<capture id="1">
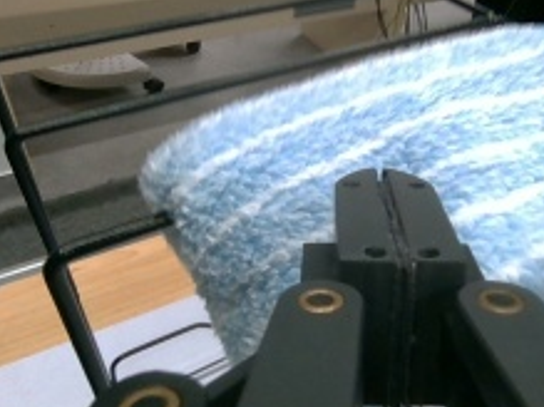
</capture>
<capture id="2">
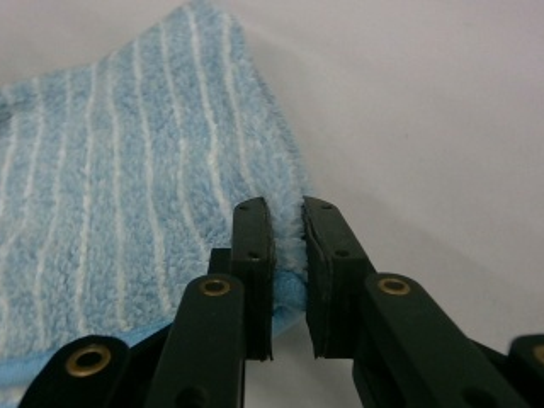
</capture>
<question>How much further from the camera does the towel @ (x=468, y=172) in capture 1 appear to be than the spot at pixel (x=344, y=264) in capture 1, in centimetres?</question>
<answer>5.1</answer>
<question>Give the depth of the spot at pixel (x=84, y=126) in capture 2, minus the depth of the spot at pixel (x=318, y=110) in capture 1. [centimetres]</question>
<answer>2.3</answer>
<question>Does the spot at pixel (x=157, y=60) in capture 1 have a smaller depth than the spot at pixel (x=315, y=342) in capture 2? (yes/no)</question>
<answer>no</answer>
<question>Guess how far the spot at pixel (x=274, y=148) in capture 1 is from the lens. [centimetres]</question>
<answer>13.7</answer>
